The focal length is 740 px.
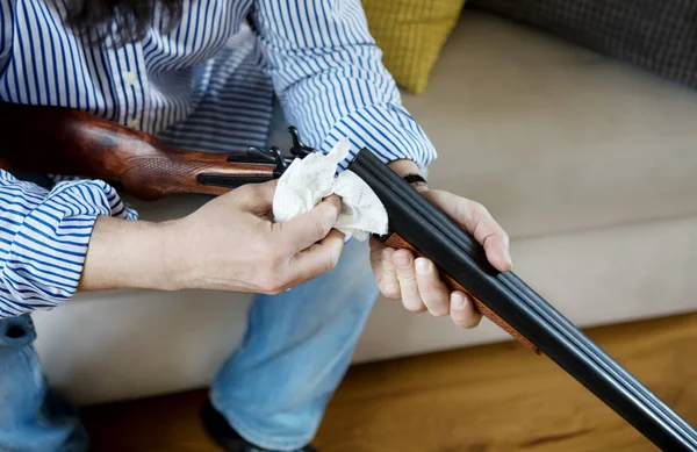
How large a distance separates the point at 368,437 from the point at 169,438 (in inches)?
12.2

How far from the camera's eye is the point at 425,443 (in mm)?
1172

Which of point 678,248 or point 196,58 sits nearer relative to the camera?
point 196,58

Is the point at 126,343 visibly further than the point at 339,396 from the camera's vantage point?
No

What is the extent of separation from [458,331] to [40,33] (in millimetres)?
781

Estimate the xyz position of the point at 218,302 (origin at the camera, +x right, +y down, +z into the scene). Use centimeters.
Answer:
(-18, 11, 101)

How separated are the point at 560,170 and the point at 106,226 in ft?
2.21

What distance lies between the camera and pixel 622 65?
1253mm

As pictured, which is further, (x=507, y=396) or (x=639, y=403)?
(x=507, y=396)

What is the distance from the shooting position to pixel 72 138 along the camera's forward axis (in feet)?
2.57

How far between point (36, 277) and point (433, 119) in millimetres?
636

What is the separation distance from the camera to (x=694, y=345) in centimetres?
135

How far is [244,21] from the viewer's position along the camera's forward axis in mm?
989

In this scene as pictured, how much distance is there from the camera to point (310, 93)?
2.90ft

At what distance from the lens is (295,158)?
0.68 m

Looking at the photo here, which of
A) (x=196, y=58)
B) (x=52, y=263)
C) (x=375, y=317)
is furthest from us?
(x=375, y=317)

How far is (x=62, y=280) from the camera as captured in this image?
684mm

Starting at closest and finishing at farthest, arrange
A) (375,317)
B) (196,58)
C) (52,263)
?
1. (52,263)
2. (196,58)
3. (375,317)

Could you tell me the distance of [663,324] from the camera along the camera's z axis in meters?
1.38

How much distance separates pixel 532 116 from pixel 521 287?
512 mm

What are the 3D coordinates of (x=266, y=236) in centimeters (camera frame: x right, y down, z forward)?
(-7, 1, 64)

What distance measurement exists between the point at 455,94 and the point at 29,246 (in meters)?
0.71

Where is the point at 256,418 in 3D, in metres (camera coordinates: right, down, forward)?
(-0.13, 0.27, 1.05)
